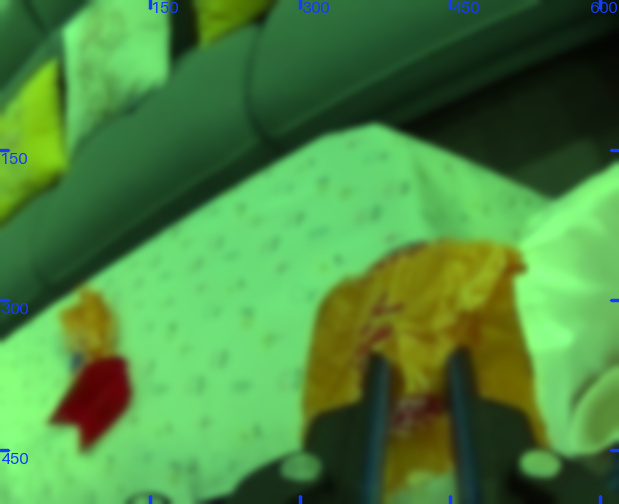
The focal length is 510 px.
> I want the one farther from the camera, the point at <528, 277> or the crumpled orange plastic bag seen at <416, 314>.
The point at <528, 277>
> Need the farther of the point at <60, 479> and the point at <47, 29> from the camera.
The point at <47, 29>
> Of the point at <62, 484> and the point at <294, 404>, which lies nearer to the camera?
The point at <294, 404>
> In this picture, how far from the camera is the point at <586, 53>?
Around 94.6 centimeters
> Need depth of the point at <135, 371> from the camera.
Around 44.4 centimeters
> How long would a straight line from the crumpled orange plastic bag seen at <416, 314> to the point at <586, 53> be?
Around 110.5 centimeters
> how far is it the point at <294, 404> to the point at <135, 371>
Around 20.0 centimeters
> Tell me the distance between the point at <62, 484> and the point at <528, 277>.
Around 45.8 centimeters
